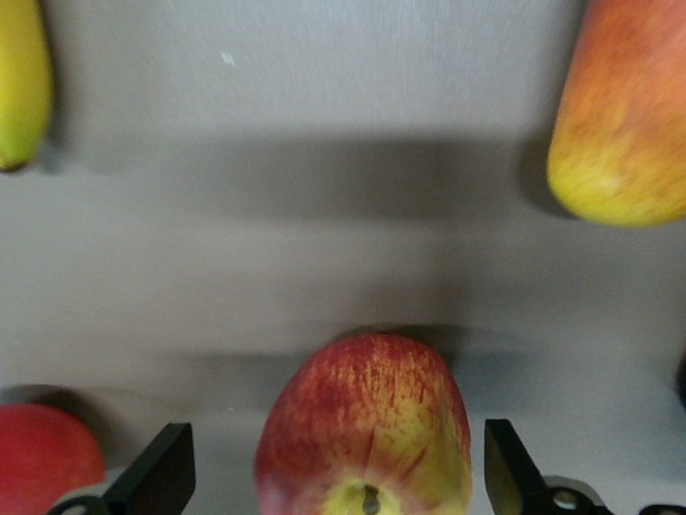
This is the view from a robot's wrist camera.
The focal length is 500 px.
**In the end effector's frame, what displacement reaches the plain red round fruit at (19, 462)?**
Left: 4.6 in, then down: 0.6 in, then forward: 0.3 in.

